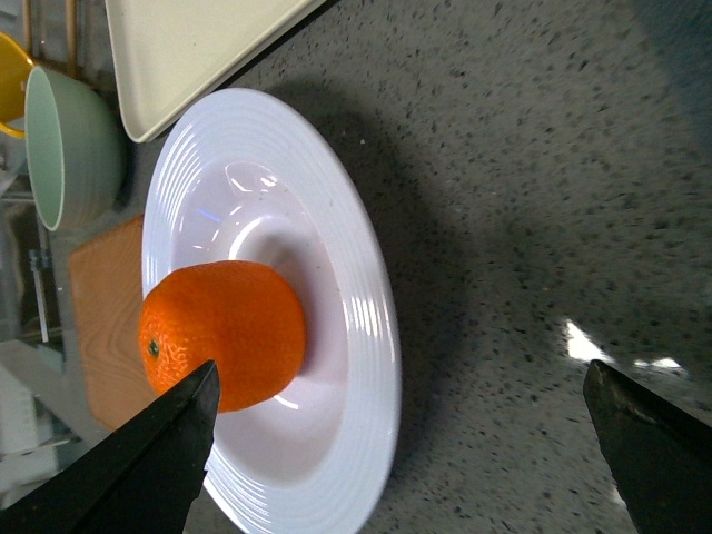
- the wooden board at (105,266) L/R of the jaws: left
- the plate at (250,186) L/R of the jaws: left
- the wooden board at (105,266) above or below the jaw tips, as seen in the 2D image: above
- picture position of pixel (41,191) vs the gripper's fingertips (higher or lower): higher
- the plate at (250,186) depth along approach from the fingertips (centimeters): 13.4
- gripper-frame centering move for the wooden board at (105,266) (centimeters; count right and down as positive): [-25.1, 13.8]
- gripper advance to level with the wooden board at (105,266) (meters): 0.293
